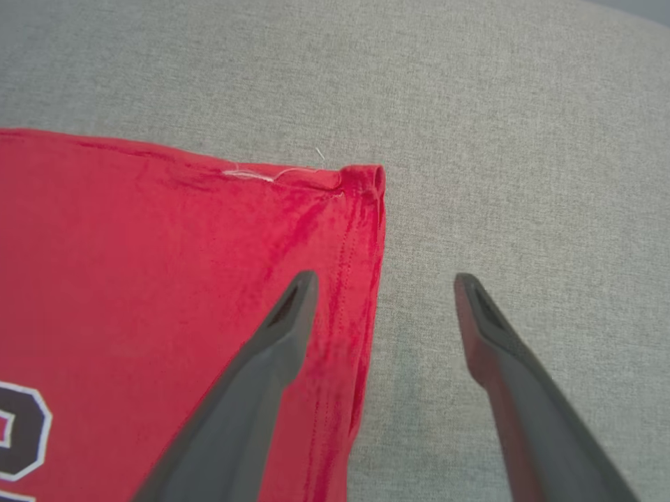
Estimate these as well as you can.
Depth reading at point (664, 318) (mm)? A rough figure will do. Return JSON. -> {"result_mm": 179}
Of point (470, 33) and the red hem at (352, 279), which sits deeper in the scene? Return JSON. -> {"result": "point (470, 33)"}
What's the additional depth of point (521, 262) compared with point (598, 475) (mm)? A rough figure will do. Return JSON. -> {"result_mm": 136}
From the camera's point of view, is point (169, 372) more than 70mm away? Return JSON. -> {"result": true}
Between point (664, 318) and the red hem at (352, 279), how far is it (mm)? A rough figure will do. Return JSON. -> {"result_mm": 187}
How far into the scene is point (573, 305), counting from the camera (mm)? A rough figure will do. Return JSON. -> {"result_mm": 179}
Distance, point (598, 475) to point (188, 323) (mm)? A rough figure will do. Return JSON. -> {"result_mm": 172}
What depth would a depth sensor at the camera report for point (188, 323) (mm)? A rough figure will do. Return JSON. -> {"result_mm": 178}
